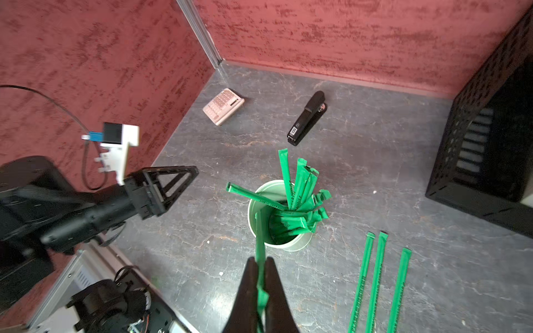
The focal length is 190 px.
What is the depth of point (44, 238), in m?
0.240
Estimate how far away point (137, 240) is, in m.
0.546
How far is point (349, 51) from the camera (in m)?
0.516
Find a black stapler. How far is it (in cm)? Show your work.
Pixel: (315, 108)
Opposite edges: (289, 142), (324, 96)
Size in the image = sqrt((324 - 289)**2 + (142 - 96)**2) = 58 px
Physical size ~ 14.8 cm
Depth = focal length * physical size / size in the image = 190 * 14.8 / 58 = 48.5 cm
